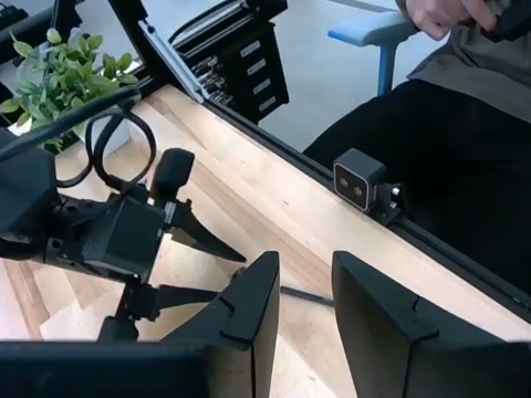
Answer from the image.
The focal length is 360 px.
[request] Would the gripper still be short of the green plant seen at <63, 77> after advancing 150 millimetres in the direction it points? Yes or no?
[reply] yes
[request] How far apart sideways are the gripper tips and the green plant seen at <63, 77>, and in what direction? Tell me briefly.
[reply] 265 millimetres to the left or so.
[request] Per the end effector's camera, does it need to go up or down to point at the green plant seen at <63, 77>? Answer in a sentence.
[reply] Nudge it up.
